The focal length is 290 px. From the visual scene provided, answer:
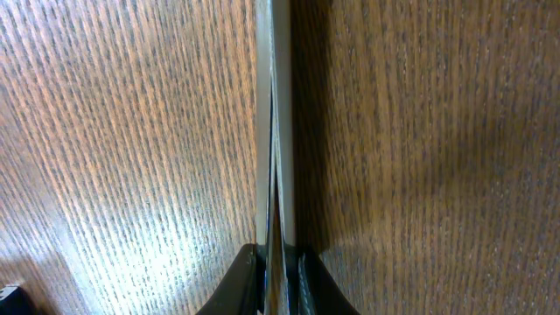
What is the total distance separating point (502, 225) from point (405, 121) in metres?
0.048

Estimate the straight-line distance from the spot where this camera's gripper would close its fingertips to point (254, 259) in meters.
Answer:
0.016

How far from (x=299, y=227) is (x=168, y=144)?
5.0 centimetres

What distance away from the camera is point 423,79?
0.250 ft

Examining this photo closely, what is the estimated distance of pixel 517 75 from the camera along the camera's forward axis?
74 millimetres

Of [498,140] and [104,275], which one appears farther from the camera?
[104,275]

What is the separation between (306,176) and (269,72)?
0.109 feet

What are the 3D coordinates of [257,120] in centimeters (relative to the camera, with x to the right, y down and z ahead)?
(-0.7, -1.1, 8.4)

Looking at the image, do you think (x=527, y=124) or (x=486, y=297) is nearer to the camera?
(x=527, y=124)

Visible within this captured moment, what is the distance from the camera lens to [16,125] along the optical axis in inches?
3.56

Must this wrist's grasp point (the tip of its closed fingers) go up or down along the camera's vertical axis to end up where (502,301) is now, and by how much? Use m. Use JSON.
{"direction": "down", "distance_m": 0.017}

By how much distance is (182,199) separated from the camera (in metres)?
0.095

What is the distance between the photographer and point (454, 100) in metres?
0.077

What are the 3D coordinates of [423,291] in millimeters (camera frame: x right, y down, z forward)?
(51, 48, 101)

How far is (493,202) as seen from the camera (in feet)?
0.285

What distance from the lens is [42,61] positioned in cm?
8.3

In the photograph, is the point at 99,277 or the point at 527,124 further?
the point at 99,277

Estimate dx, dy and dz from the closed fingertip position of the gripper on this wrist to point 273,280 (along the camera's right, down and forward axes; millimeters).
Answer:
(-2, 11, 8)

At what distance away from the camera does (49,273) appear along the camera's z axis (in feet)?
0.367

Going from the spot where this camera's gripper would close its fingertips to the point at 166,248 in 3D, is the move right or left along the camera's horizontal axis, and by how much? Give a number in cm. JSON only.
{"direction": "left", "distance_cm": 4.1}

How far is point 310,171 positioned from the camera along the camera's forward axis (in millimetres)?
88

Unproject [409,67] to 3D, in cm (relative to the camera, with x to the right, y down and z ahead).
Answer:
(3.4, -2.4, 7.6)

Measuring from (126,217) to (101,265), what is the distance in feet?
0.087

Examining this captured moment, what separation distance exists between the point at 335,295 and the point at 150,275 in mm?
79

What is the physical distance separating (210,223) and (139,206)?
2.5 cm
